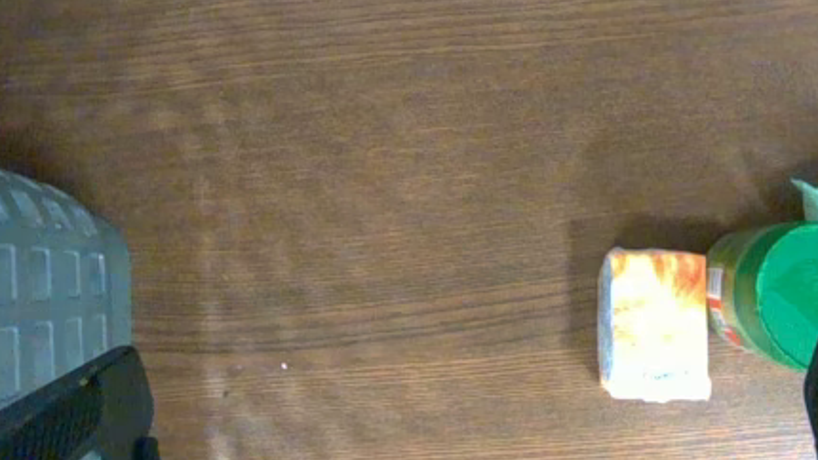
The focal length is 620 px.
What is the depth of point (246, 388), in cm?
35.4
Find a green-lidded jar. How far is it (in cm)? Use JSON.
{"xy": [807, 276], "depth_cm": 26.4}
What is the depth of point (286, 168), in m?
0.375
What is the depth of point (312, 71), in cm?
38.4
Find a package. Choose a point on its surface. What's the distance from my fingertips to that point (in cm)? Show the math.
Where the fingertips would meet: at (458, 379), depth ≈ 9.5 cm
Package: at (649, 291), depth ≈ 32.1 cm
Ahead = object depth - fingertip depth = 32.1 - 9.5 = 22.6 cm
Right of the fingertips ≈ 9.7 cm
Down from the fingertips ≈ 3.4 cm
Distance = √(ahead² + right² + down²) = √(22.6² + 9.7² + 3.4²) = 24.8 cm
